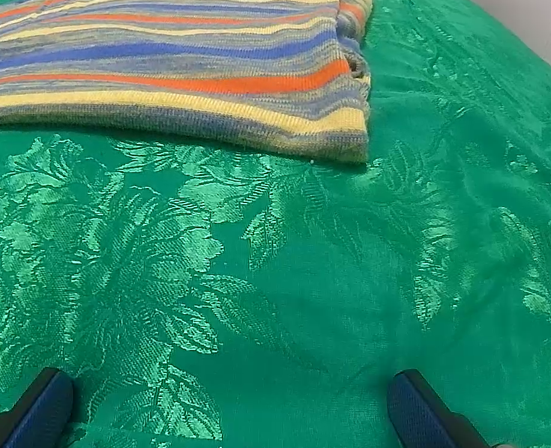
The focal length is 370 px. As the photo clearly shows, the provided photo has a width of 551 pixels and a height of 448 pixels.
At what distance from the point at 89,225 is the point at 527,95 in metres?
0.273

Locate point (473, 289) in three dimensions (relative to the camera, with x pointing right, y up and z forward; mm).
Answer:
(61, -18, 101)

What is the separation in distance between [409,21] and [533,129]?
13.5 centimetres

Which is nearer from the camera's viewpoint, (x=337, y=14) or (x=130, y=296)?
(x=130, y=296)

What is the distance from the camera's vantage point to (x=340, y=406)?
8.2cm

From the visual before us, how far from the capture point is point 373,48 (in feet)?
0.674

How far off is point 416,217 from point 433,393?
0.195 feet

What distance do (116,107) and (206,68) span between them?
1.91 inches

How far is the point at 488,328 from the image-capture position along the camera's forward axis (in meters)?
0.093

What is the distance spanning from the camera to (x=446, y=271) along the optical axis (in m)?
0.105

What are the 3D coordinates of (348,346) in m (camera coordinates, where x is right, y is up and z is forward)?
(0.019, -0.031, 0.092)

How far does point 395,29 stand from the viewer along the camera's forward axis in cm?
23.3

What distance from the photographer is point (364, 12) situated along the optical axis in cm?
22.8

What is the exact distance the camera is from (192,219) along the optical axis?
0.111m

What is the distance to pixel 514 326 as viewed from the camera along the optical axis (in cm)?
9.4

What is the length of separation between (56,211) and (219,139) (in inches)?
2.48

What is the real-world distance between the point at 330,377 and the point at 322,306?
0.019 m

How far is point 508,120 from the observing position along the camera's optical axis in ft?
0.569

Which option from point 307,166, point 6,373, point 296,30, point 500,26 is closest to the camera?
point 6,373

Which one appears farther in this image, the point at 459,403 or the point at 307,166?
the point at 307,166

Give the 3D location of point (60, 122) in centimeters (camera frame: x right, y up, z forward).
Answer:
(-9.0, 4.6, 13.5)

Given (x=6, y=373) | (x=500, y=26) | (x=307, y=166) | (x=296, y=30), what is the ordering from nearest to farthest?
1. (x=6, y=373)
2. (x=307, y=166)
3. (x=296, y=30)
4. (x=500, y=26)

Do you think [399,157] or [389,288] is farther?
[399,157]
